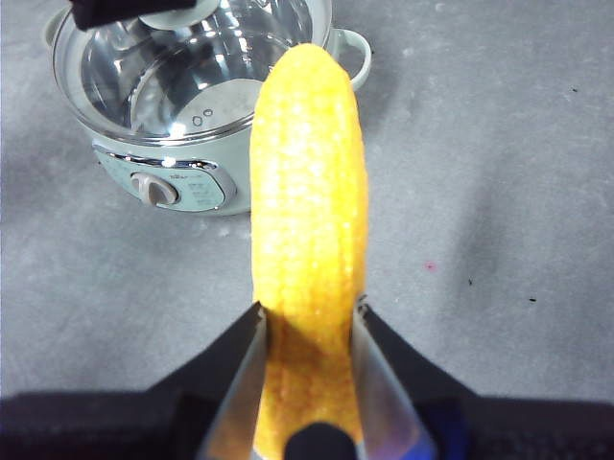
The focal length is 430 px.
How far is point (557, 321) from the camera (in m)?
0.365
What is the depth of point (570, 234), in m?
0.395
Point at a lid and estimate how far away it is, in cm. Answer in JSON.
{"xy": [146, 81], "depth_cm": 43.4}
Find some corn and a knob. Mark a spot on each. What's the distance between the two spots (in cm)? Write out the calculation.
Corn: pixel (308, 172), depth ≈ 11.5 cm
Knob: pixel (154, 191), depth ≈ 35.5 cm
Offset across the image ≈ 13.0 cm
Depth offset = 35.5 - 11.5 = 24.0 cm
Straight-line distance = √(offset across the image² + depth offset²) = √(13.0² + 24.0²) = 27.3 cm
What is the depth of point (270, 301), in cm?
12.1
